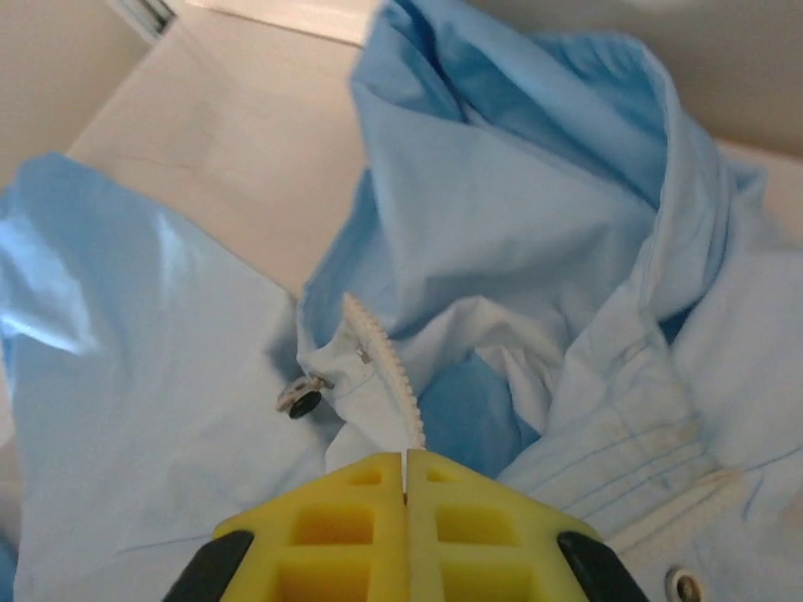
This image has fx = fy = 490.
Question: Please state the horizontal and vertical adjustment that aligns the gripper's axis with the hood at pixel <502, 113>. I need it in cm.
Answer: Right by 4.9 centimetres; up by 4.5 centimetres

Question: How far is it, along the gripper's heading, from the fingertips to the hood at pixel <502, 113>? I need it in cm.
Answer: 19.7 centimetres

